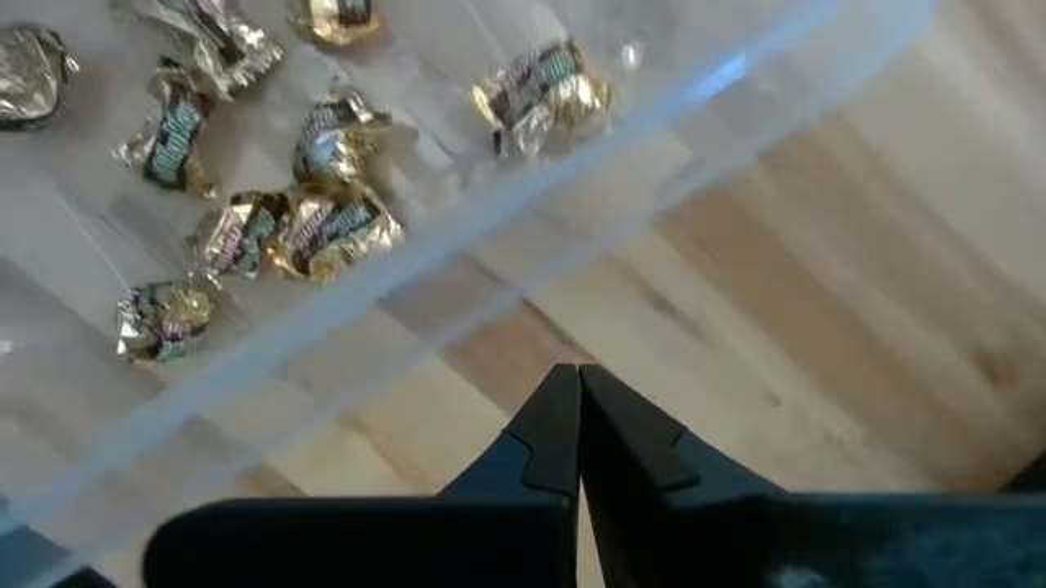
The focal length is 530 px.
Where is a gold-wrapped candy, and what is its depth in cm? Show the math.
Location: (543, 97)
Endpoints: (492, 126), (587, 70)
Size in pixels = √((587 − 492)² + (126 − 70)²) = 110 px
Physical size ≈ 4.2 cm
Depth = focal length × physical size / size in pixels = 530 × 4.2 / 110 = 20.2 cm
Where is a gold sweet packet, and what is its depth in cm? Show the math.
Location: (160, 154)
Endpoints: (158, 186), (205, 94)
Size in pixels = √((205 − 158)² + (186 − 94)²) = 103 px
Physical size ≈ 4.0 cm
Depth = focal length × physical size / size in pixels = 530 × 4.0 / 103 = 20.6 cm
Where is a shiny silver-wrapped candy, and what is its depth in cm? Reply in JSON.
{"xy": [38, 64], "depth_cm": 20.3}
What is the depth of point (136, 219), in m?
0.213
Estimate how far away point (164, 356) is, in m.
0.210
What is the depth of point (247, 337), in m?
0.221
